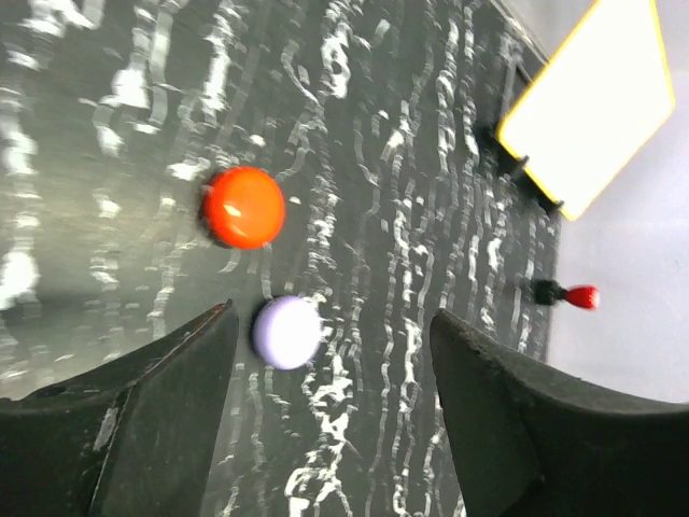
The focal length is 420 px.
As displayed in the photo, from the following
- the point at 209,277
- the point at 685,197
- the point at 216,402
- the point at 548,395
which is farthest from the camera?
the point at 685,197

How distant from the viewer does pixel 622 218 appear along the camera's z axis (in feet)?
2.20

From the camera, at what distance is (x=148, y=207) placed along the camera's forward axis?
22.9cm

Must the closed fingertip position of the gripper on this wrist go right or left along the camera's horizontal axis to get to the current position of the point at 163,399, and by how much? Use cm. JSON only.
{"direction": "left", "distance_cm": 3.5}

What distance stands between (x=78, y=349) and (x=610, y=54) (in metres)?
0.58

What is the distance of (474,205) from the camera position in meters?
0.49

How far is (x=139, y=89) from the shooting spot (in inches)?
8.74

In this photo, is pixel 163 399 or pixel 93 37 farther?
pixel 93 37

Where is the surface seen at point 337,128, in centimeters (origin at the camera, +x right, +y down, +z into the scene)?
(0.1, -10.2, 32.6)

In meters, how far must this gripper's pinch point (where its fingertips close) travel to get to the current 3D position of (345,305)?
0.19

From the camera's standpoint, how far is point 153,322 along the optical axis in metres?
0.23

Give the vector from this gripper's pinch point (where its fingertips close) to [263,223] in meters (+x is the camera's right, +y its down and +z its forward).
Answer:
(-0.043, -0.042, 0.106)

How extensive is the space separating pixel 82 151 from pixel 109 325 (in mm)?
89

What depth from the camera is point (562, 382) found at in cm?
8.1

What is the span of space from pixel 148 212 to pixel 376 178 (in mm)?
196

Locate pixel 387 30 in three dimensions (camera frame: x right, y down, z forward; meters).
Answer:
(0.044, -0.199, 0.362)

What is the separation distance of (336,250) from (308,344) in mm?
81

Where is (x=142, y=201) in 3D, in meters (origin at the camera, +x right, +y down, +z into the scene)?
(-0.104, -0.032, 0.226)

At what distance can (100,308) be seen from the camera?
0.21 meters

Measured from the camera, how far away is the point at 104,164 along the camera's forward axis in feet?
0.70

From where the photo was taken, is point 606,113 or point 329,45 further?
point 606,113

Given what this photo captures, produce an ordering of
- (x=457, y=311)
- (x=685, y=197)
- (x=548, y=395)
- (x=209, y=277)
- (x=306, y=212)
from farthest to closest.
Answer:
(x=685, y=197)
(x=457, y=311)
(x=306, y=212)
(x=209, y=277)
(x=548, y=395)

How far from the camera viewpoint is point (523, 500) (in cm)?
7.5

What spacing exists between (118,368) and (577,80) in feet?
1.79

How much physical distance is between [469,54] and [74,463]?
1.688 feet

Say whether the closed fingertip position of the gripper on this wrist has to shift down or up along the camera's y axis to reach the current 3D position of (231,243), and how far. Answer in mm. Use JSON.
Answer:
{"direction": "up", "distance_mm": 29}

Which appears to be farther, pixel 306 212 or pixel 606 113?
pixel 606 113
